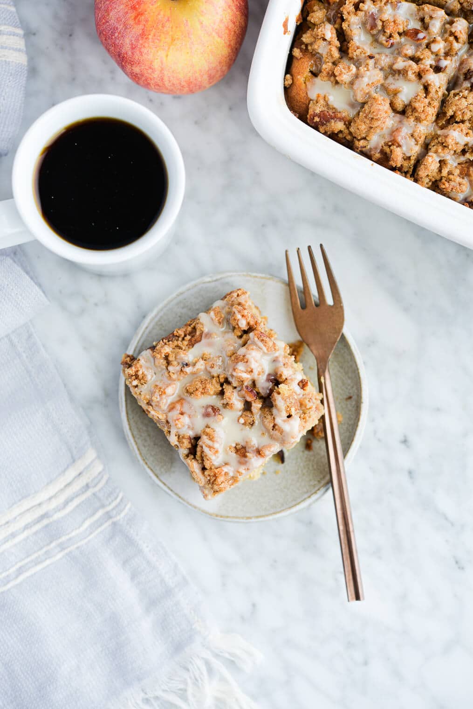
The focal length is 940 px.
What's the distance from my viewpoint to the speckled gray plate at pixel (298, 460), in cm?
Around 51.3 centimetres.
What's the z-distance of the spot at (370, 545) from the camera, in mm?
I'd say 541 millimetres.
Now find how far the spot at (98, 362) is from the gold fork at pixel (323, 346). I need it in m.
Approximately 0.129 metres.
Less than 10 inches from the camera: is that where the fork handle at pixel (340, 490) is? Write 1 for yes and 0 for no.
0
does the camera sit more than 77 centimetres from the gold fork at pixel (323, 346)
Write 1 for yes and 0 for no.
0
